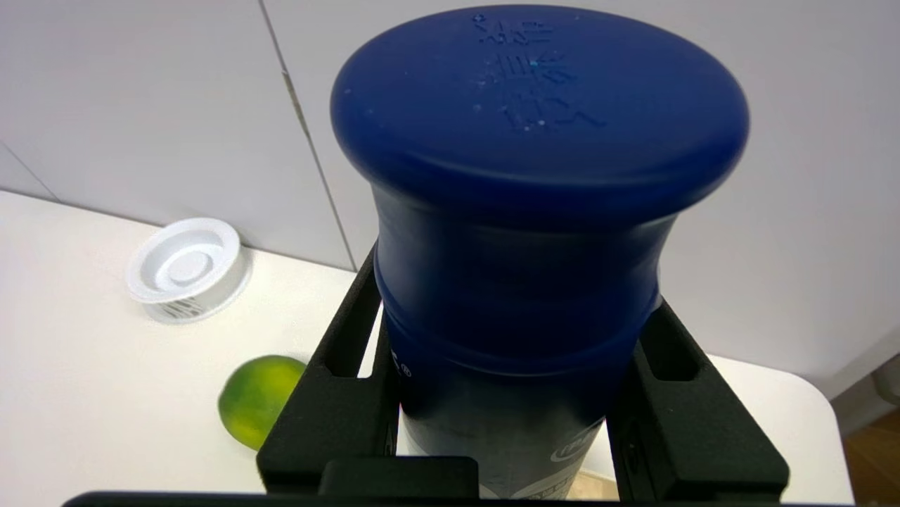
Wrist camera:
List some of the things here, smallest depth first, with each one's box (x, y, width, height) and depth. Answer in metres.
1. green lime: [218, 355, 88, 96]; 0.306 m
2. white plastic drain strainer: [126, 218, 125, 105]; 0.443 m

